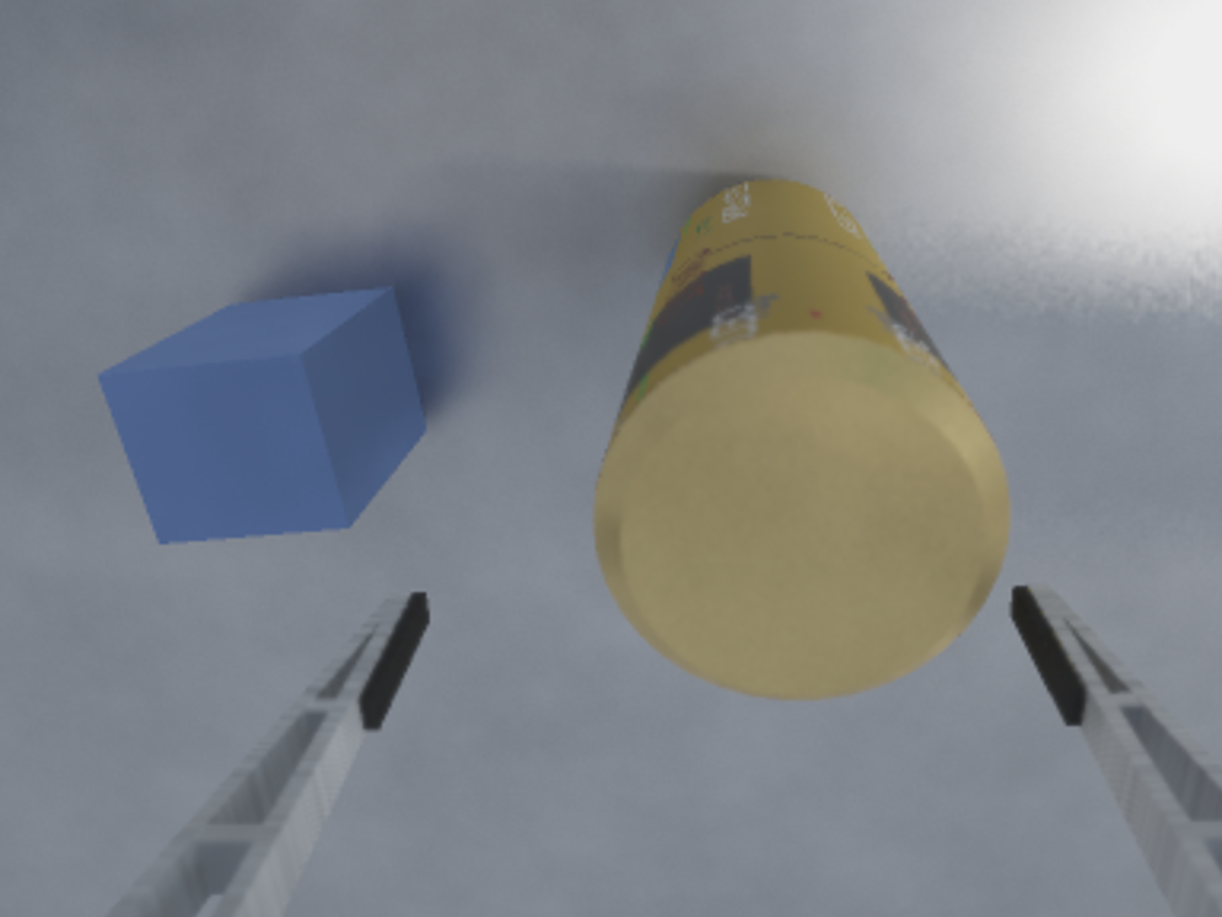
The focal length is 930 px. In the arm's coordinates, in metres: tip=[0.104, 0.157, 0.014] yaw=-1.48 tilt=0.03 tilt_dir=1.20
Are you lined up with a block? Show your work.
Block: pixel (268, 415)
Going straight down, the gripper lands at: (727, 361)
Offset right in the picture: about -0.098 m
Offset up in the picture: about 0.007 m (measured parallel to the ground, though from here the point appears below the landing spot)
Picture right, in the arm's axes = (cos(yaw), sin(yaw)) = (cos(-1.48), sin(-1.48)) = (0.091, -0.996)
Picture up, in the arm's axes = (-sin(yaw), cos(yaw)) = (0.996, 0.091)
Move = offset right * picture right + offset up * picture up = -0.098 * (0.091, -0.996) + 0.007 * (0.996, 0.091) = (-0.002, 0.098) m
Goal = tip + move = (0.104, 0.157) + (-0.002, 0.098) = (0.102, 0.255) m
Distance to move = sqrt((-0.002)^2 + 0.098^2) = 0.098 m
Lined up (within 0.02 m)? 0.098 >= 0.02, so no
